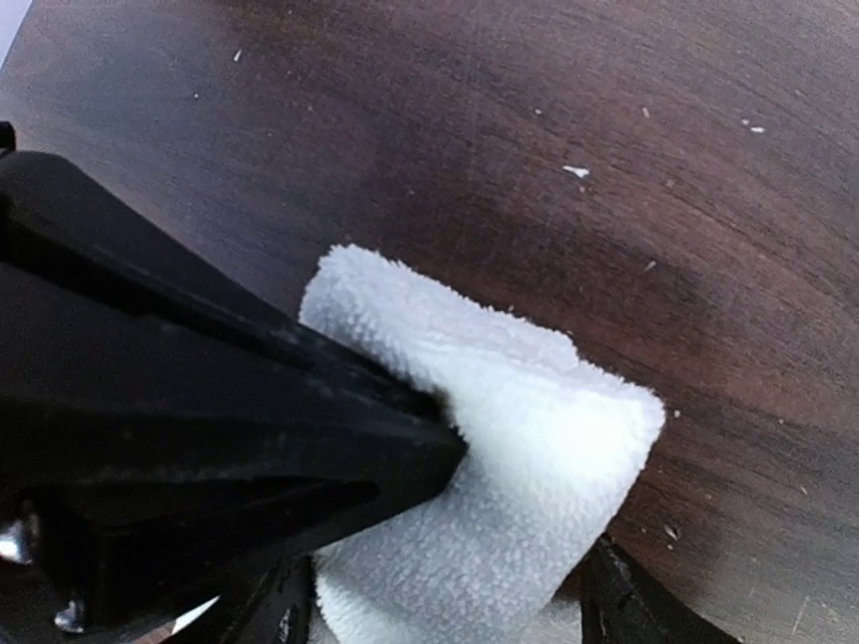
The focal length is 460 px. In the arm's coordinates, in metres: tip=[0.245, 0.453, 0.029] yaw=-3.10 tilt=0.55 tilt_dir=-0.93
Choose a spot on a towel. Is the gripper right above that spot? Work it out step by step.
Towel: pixel (466, 569)
Spot straight below the gripper: (443, 562)
Offset right in the image ≈ 0.011 m
Offset up in the image ≈ 0.011 m
Image right, in the arm's axes = (cos(yaw), sin(yaw)) = (cos(-3.10), sin(-3.10)) = (-0.999, -0.042)
Image up, in the arm's axes = (-sin(yaw), cos(yaw)) = (0.042, -0.999)
Move = offset right × image right + offset up × image up = 0.011 × (-0.999, -0.042) + 0.011 × (0.042, -0.999) = (-0.011, -0.011) m
New position = tip + move = (0.245, 0.453) + (-0.011, -0.011) = (0.234, 0.442) m
Distance to move = √((-0.011)² + (-0.011)²) = 0.016 m
Lined up (within 0.02 m)? 0.016 < 0.02, so yes
